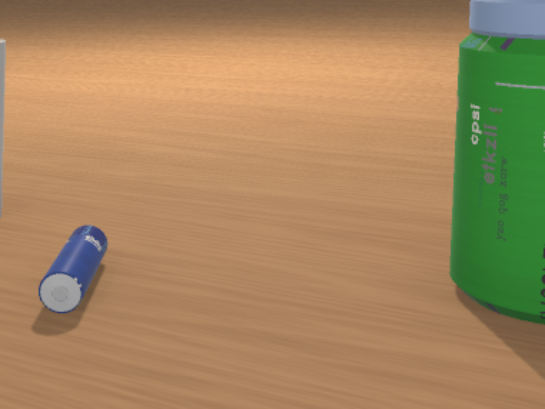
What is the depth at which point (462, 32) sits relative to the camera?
1.70m

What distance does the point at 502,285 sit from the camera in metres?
0.34

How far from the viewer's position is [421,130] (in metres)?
0.73

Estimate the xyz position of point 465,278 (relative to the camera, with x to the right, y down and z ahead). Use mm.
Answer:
(79, 30, 361)

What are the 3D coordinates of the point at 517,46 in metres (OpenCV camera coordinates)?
(0.090, -0.058, 0.321)

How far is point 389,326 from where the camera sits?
343 millimetres

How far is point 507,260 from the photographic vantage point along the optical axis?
34.0 centimetres

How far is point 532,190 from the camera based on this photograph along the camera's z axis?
0.33m

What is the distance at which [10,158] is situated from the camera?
0.65 meters

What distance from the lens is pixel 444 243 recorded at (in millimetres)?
441

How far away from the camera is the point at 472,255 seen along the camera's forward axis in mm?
354
